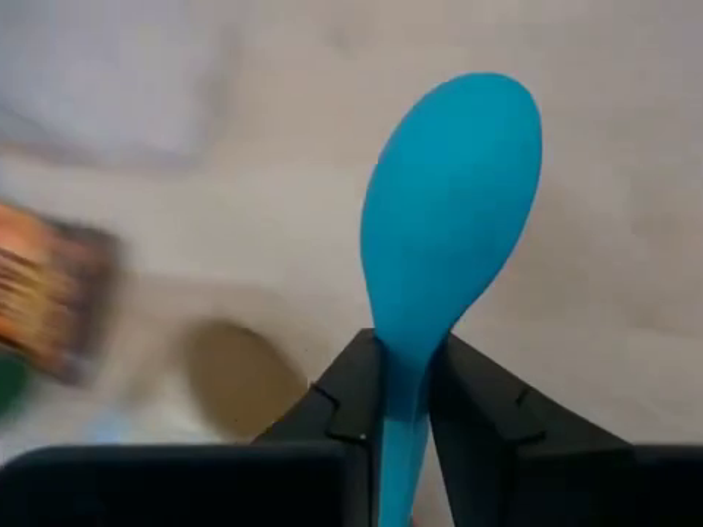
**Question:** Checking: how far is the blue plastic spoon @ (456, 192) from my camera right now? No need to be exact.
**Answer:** 3 inches

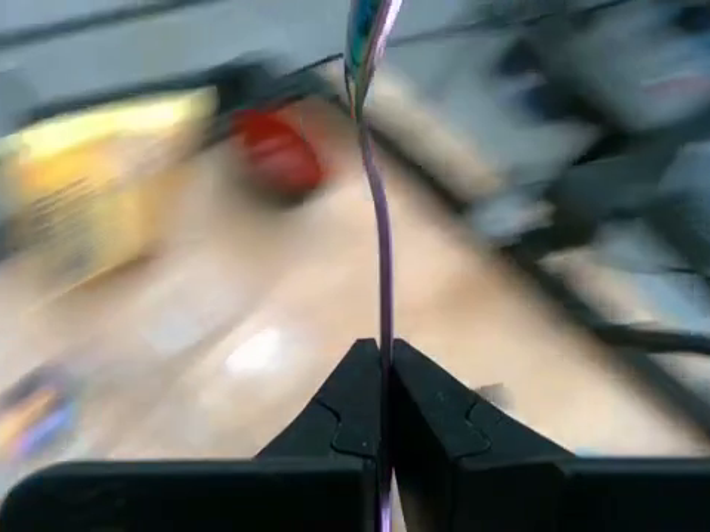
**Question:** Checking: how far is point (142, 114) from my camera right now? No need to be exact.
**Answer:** 12 inches

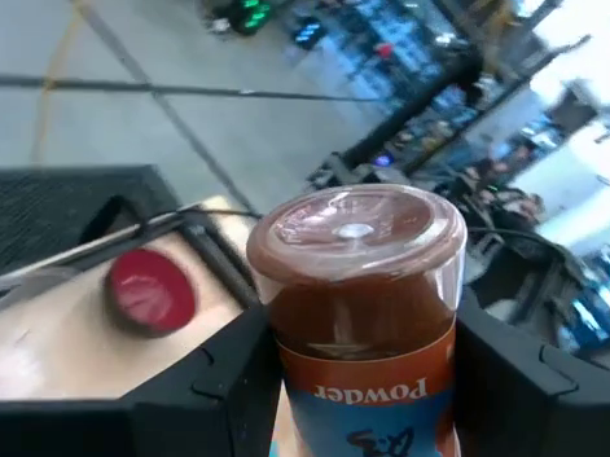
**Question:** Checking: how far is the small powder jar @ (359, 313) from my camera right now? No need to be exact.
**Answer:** 3 inches

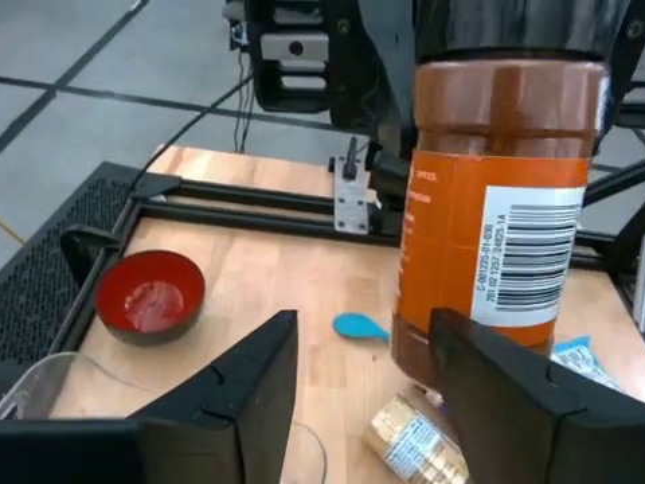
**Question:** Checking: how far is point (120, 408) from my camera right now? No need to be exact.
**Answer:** 17 inches

